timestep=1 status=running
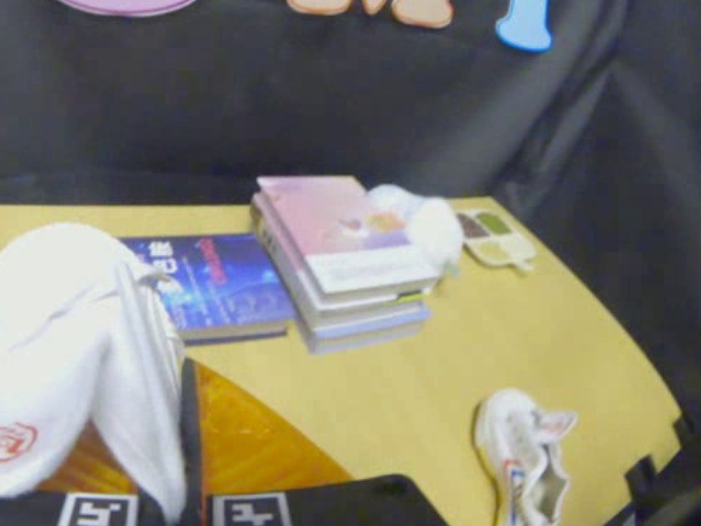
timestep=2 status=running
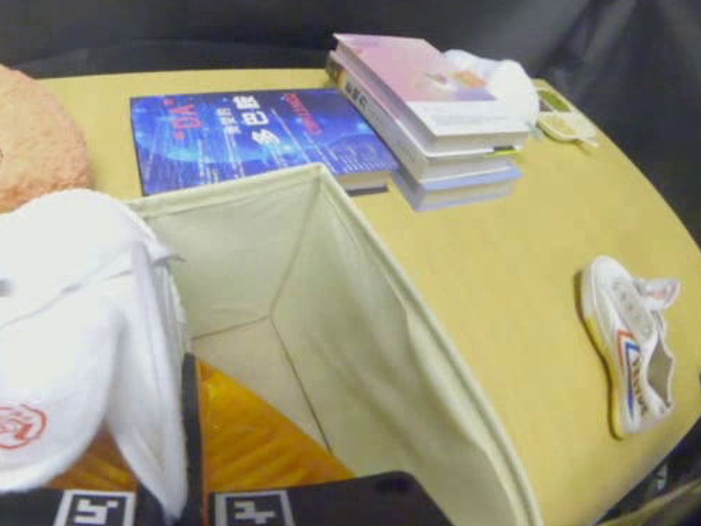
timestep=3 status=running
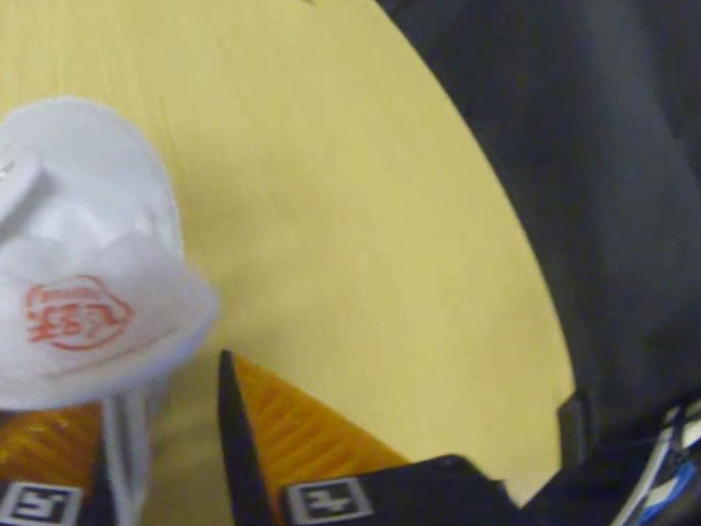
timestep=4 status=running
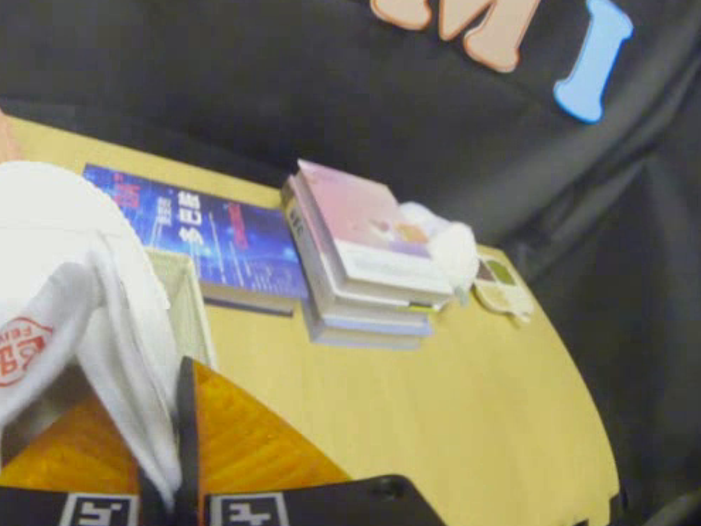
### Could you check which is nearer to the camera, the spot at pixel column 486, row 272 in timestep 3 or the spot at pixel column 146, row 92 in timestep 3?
spot at pixel column 146, row 92 in timestep 3

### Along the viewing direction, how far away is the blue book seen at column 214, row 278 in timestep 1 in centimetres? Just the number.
49.8

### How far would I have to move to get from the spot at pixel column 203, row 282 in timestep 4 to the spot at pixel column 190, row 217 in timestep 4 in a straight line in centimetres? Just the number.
10.3

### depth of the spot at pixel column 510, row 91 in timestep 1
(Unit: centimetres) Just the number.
91.5

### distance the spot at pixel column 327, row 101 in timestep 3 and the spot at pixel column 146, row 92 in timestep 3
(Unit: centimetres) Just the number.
14.5

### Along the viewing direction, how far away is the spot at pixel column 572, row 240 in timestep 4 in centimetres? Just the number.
112.3

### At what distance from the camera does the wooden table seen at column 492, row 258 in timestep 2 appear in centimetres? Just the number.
48.5

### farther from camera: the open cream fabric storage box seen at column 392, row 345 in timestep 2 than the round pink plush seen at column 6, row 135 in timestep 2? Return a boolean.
False

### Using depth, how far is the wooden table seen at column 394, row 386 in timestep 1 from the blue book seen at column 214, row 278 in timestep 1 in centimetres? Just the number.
24.7

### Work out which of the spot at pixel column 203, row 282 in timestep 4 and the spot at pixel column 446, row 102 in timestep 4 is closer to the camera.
spot at pixel column 203, row 282 in timestep 4

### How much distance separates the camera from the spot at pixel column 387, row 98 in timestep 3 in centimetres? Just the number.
38.7

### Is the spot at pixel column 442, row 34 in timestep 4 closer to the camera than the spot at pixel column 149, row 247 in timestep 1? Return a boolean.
False

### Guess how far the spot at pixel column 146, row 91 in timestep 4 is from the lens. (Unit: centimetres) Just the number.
63.7

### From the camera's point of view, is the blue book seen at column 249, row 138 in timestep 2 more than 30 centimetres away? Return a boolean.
True

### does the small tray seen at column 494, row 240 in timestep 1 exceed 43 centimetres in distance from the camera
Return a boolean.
True

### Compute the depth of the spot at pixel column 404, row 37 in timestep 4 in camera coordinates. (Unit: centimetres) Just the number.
70.4

